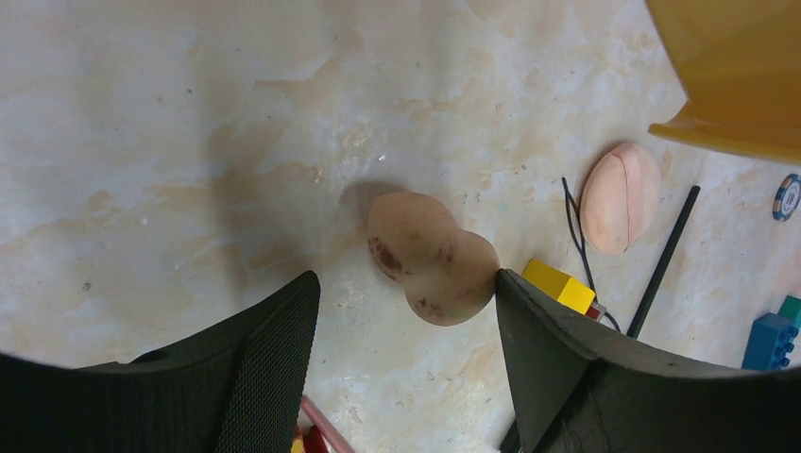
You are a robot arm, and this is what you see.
What distance is the peanut-shaped peach sponge from the robot's fingertips, in mm? Tell me briefly.
The fingertips are 17 mm from the peanut-shaped peach sponge.

